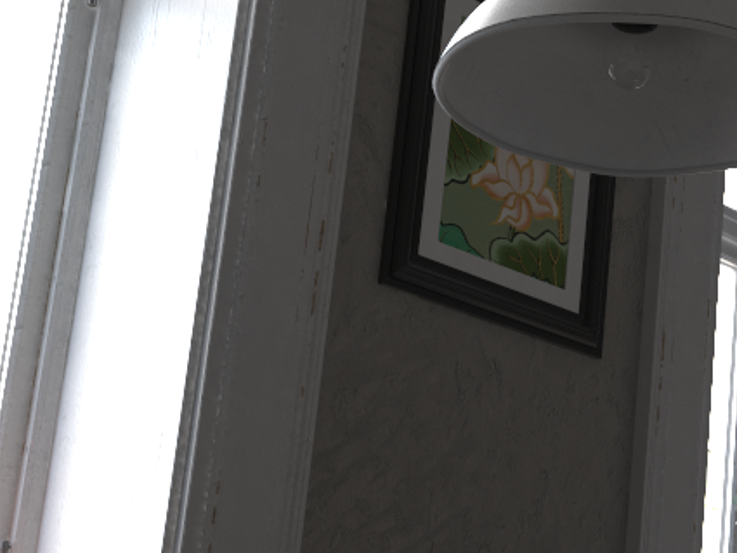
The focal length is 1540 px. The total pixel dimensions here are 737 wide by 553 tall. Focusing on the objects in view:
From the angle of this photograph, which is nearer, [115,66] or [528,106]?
[528,106]

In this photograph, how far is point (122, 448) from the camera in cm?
231

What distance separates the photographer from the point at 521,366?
265cm

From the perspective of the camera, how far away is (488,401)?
259cm

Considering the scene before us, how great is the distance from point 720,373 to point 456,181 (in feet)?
23.1

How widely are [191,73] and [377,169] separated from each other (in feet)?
1.06

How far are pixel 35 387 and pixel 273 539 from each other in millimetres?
512

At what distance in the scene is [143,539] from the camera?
7.22ft

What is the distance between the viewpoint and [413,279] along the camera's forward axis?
98.6 inches

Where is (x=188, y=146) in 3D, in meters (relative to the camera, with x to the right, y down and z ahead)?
(-0.27, -0.19, 2.40)

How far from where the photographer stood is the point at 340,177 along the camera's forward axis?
2.42m

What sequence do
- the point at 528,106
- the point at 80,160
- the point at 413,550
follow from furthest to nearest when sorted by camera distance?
the point at 80,160
the point at 413,550
the point at 528,106

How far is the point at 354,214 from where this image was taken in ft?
8.11

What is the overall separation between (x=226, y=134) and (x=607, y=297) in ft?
2.78

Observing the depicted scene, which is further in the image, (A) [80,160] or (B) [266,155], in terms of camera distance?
(A) [80,160]

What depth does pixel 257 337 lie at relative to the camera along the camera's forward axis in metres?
2.28

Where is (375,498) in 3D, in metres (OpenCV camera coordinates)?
(0.01, 0.35, 2.41)

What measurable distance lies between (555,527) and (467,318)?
1.33 feet

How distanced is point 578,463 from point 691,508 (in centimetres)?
29

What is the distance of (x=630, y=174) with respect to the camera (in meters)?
1.66

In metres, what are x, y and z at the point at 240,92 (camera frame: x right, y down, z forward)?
(-0.19, -0.27, 2.35)

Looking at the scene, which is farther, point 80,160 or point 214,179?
point 80,160

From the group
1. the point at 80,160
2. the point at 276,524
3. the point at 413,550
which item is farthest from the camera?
the point at 80,160
